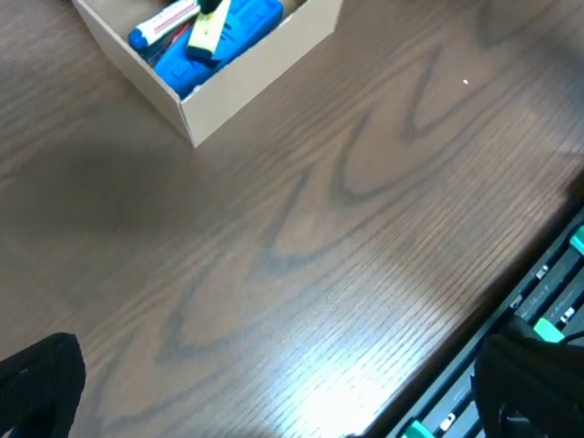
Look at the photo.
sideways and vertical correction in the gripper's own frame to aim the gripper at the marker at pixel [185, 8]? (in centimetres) left: 6.9 centimetres, then up: 6.6 centimetres
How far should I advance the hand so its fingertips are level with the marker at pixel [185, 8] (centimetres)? 29.2 centimetres
